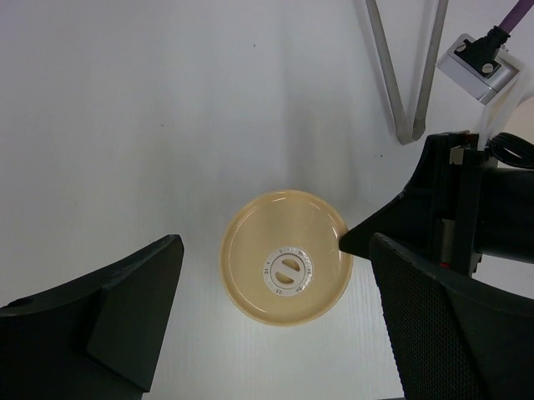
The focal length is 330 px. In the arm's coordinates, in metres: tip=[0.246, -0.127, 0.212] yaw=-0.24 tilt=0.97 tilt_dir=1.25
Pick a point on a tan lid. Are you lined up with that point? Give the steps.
Tan lid: at (286, 257)
Where the gripper would land if lowered straight down: (257, 238)
Gap right in the picture ≈ 0.024 m
Gap up in the picture ≈ -0.016 m
Picture right, in the arm's axes = (cos(yaw), sin(yaw)) = (cos(-0.24), sin(-0.24)) = (0.971, -0.238)
Picture up, in the arm's axes = (-sin(yaw), cos(yaw)) = (0.238, 0.971)
Move = gap right * picture right + gap up * picture up = 0.024 * (0.971, -0.238) + (-0.016) * (0.238, 0.971) = (0.019, -0.021) m
Target = tip + move = (0.246, -0.127) + (0.019, -0.021) = (0.265, -0.148) m
Length of the move = sqrt(0.019^2 + (-0.021)^2) = 0.028 m
Lined up (within 0.02 m)? 0.028 >= 0.02, so no
